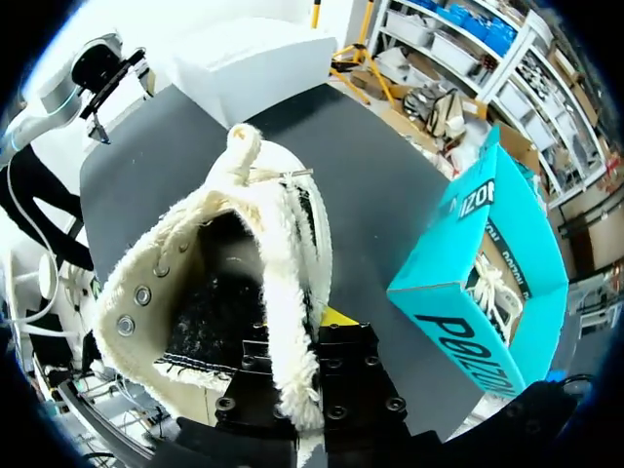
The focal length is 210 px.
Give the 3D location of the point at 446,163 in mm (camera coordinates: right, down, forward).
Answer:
(973, -502, 1222)

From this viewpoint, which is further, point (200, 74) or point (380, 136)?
point (380, 136)

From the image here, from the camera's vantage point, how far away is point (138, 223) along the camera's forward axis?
0.270m

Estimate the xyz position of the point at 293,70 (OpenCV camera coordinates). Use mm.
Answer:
(-39, -329, 325)

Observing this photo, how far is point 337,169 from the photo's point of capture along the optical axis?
0.340m

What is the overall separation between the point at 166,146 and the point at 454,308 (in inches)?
21.27

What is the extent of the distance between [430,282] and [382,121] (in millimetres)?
370

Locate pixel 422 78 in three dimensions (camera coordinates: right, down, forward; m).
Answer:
(1.014, -1.419, 1.308)

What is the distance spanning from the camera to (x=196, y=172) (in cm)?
31.1

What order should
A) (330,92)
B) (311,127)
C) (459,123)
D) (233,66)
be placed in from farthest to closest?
(459,123)
(330,92)
(311,127)
(233,66)

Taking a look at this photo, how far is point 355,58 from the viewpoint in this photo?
139.9 centimetres

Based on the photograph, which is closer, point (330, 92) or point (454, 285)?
point (454, 285)

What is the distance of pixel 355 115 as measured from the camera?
1.285 feet

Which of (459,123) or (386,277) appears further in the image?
(459,123)

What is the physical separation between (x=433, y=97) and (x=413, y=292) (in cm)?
163.4

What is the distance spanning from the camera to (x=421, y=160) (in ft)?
1.225

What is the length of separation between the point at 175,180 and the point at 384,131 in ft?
1.398

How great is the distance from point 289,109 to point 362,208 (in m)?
0.259

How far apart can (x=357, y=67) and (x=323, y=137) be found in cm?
203.5

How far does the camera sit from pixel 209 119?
351 millimetres

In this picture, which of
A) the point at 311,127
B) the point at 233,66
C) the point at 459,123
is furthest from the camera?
the point at 459,123

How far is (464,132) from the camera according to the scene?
1.202m

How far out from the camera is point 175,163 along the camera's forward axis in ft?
1.024
